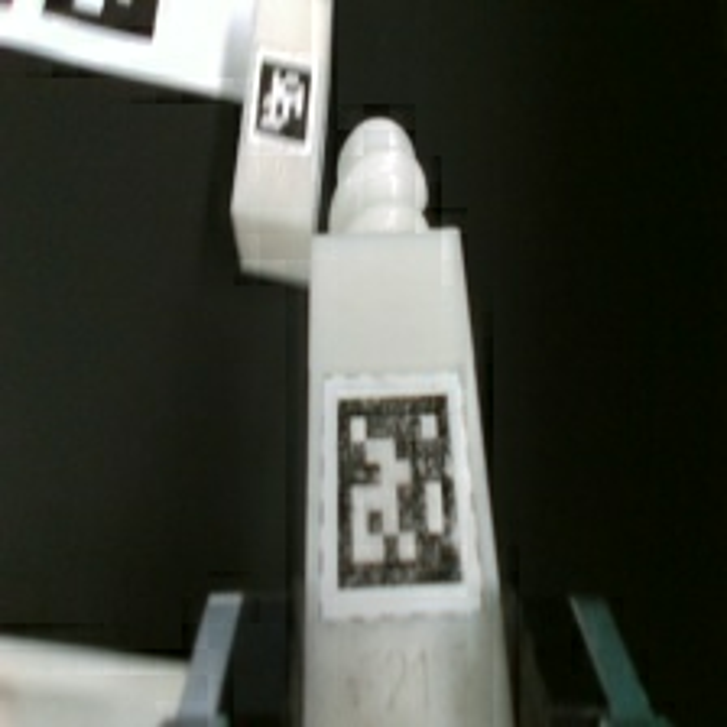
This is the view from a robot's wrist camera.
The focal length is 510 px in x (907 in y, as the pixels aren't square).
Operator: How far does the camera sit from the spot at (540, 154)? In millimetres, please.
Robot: 246
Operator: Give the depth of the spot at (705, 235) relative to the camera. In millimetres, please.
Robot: 248
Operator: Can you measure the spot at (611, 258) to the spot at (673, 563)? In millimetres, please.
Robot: 80
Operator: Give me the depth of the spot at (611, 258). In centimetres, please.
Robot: 24
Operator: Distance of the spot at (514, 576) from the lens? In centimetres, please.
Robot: 21
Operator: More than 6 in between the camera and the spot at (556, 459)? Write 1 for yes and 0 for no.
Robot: 1
